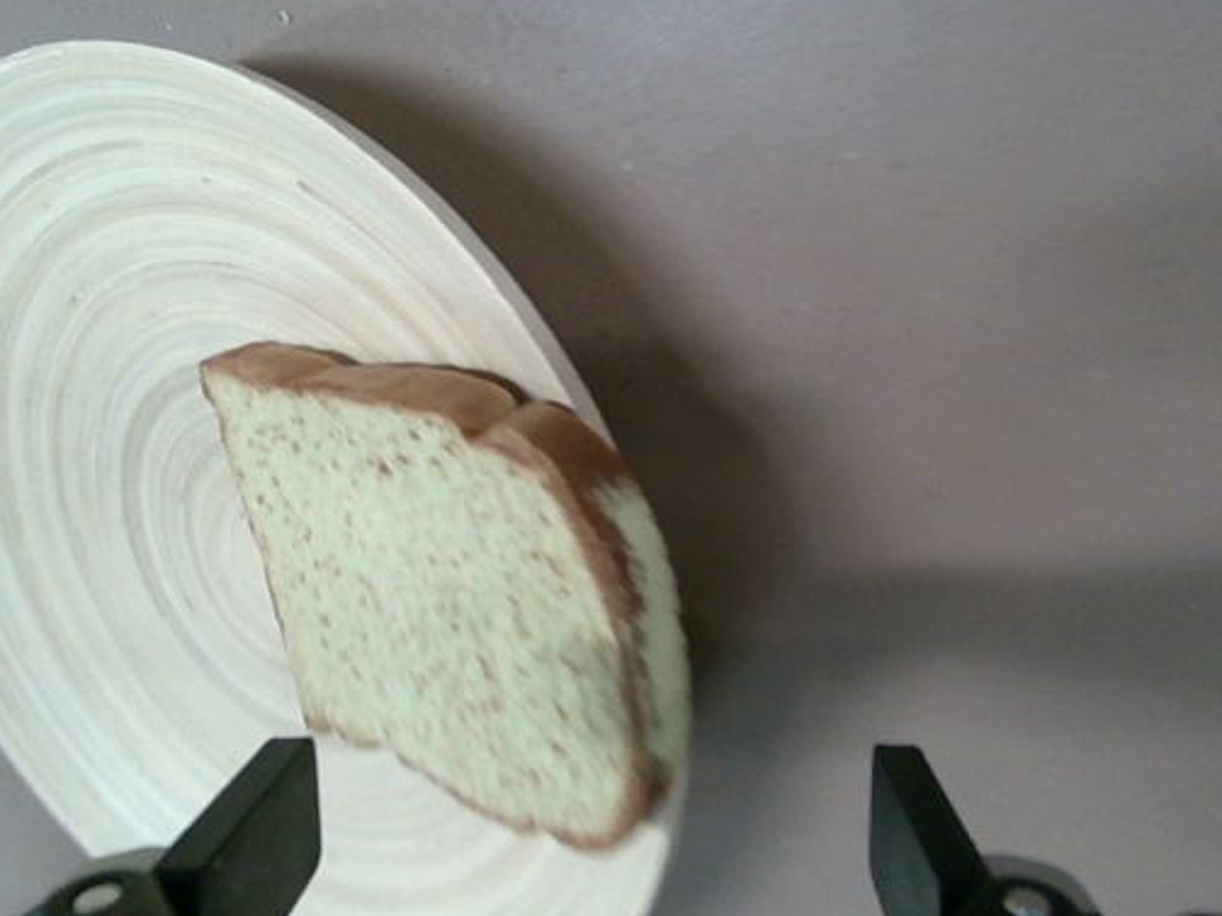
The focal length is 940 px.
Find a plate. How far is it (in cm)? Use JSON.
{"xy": [52, 368], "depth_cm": 29.8}
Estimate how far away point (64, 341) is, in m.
0.292
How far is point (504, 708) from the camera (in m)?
0.205
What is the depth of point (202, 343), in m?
0.271
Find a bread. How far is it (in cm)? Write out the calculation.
Location: (465, 591)
Edges: (380, 366), (523, 830)
Size in pixels = √((523 - 380)² + (830 - 366)²) = 486 px
True size ≈ 11.1 cm
Distance = focal length · true size / size in pixels = 940 · 11.1 / 486 = 21.5 cm
